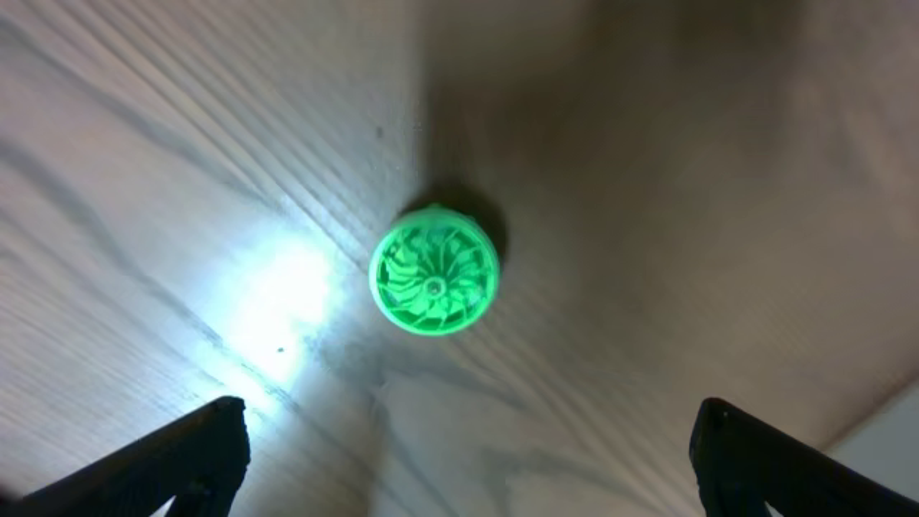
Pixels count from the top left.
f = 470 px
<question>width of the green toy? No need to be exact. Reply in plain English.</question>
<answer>Probably around 5 centimeters.</answer>
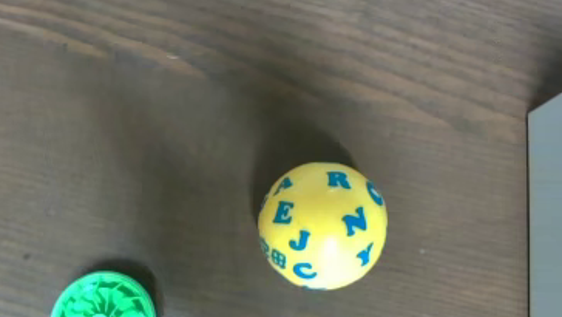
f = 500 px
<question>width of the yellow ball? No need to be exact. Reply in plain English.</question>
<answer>Probably around 6 centimeters.</answer>
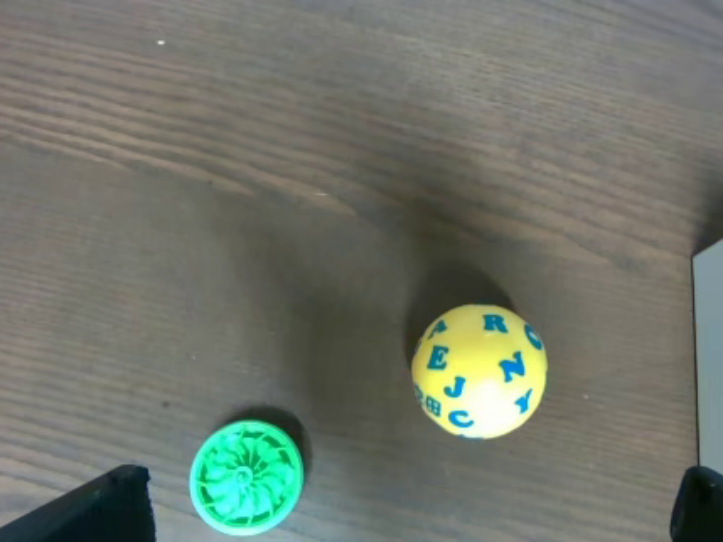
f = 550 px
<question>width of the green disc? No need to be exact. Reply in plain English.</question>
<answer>Probably around 5 centimeters.</answer>
